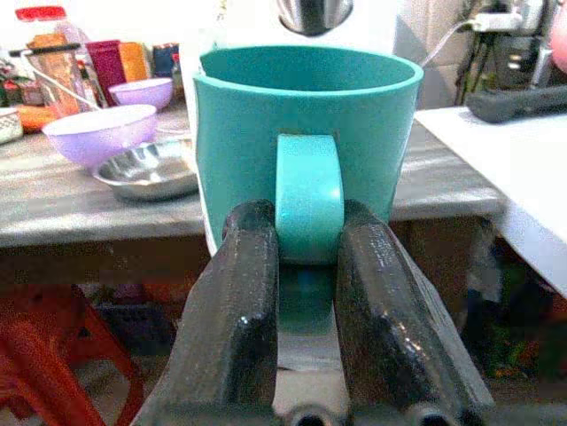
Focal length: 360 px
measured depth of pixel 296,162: 83 millimetres
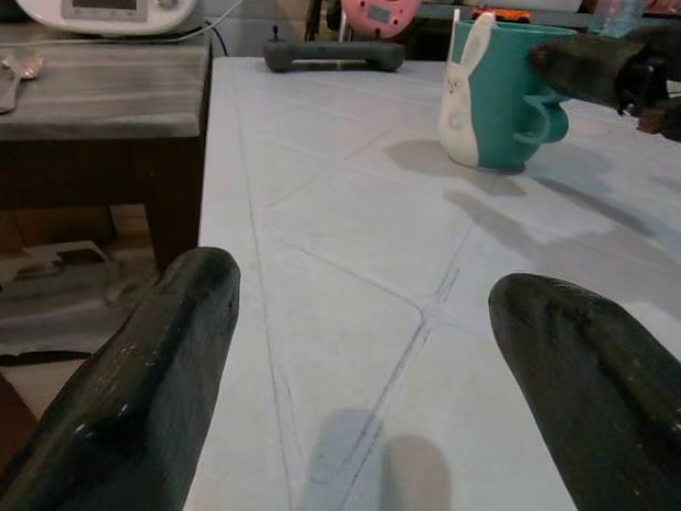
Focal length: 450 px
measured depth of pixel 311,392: 151 millimetres
